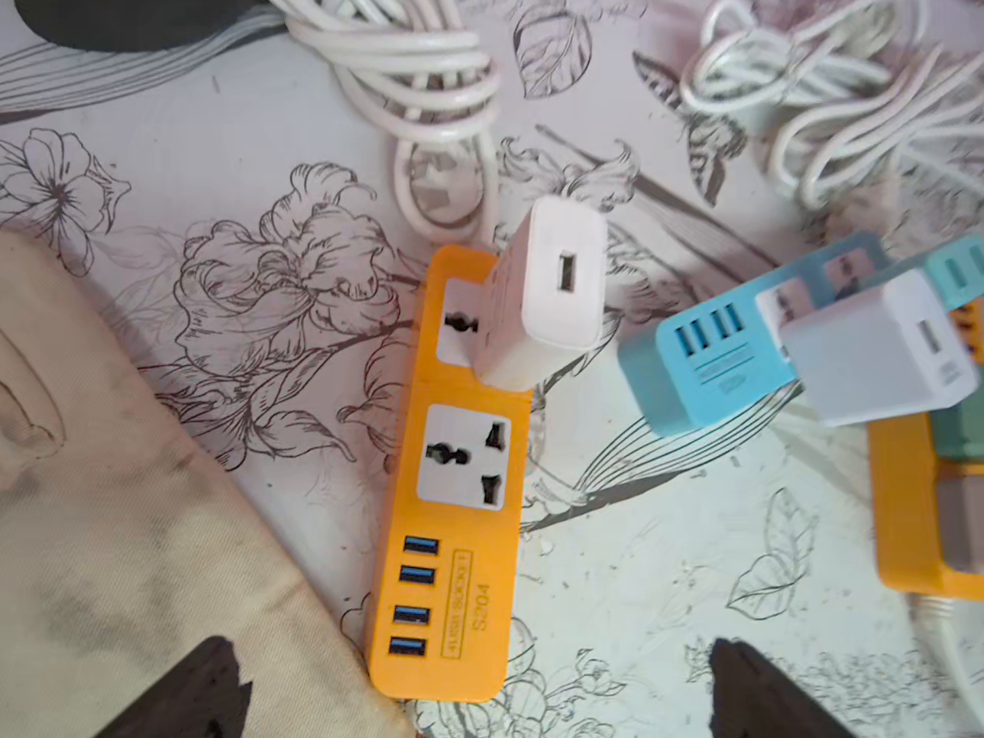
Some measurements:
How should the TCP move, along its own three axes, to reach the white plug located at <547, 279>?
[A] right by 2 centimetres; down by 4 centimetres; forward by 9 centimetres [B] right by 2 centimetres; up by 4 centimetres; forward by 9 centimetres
[B]
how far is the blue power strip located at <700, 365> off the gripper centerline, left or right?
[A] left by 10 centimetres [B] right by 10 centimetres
[B]
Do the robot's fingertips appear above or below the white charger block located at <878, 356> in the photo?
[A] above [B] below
[B]
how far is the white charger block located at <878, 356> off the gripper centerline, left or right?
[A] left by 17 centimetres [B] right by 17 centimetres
[B]
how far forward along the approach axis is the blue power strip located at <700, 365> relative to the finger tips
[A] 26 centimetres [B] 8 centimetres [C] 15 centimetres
[C]
